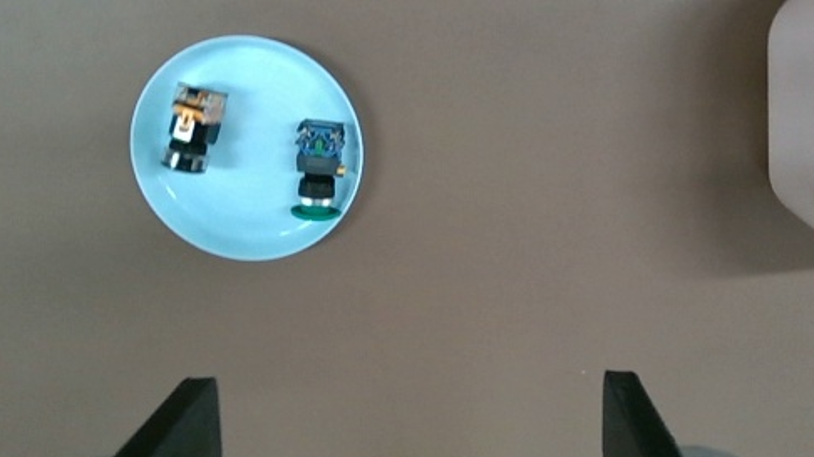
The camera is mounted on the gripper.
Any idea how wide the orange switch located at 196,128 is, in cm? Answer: roughly 4 cm
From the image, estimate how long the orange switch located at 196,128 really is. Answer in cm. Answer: roughly 6 cm
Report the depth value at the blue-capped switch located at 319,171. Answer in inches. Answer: roughly 20 in
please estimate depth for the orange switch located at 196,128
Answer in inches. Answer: roughly 19 in
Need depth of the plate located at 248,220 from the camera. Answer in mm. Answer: roughly 541 mm
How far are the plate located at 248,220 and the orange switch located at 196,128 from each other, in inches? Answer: roughly 4 in
